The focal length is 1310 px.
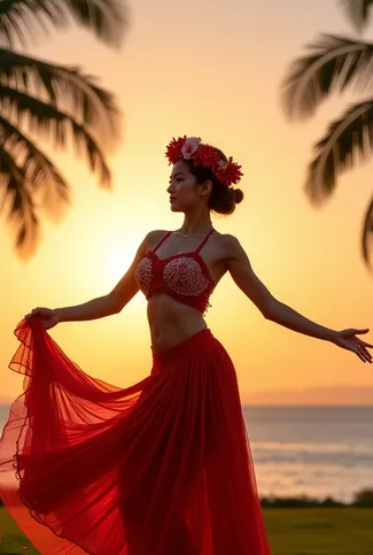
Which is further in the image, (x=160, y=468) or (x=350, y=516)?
(x=350, y=516)

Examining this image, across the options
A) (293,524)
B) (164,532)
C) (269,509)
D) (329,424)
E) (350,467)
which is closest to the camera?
(164,532)

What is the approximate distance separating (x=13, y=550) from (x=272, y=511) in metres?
11.4

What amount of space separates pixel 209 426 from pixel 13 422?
2.54ft

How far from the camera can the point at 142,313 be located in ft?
16.3

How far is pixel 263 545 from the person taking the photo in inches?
183

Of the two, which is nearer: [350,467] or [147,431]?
[147,431]

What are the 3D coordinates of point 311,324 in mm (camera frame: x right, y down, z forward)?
(448, 168, 4688)

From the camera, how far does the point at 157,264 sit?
465cm

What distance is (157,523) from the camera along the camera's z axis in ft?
14.8

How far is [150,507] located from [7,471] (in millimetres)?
612

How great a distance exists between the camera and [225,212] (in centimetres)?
480

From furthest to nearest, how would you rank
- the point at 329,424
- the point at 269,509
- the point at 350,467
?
the point at 329,424, the point at 350,467, the point at 269,509

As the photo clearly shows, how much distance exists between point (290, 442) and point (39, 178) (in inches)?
1421

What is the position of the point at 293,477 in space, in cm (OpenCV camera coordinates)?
(309, 578, 3783)

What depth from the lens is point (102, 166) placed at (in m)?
14.2

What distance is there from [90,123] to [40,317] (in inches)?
371

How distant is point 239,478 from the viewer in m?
4.60

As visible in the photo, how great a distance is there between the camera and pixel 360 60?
1428 centimetres

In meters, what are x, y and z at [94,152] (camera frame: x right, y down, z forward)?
(-0.99, -1.34, 14.15)

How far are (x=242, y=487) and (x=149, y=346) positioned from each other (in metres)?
0.63

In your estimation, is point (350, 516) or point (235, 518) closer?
point (235, 518)

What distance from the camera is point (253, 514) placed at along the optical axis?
15.1 feet
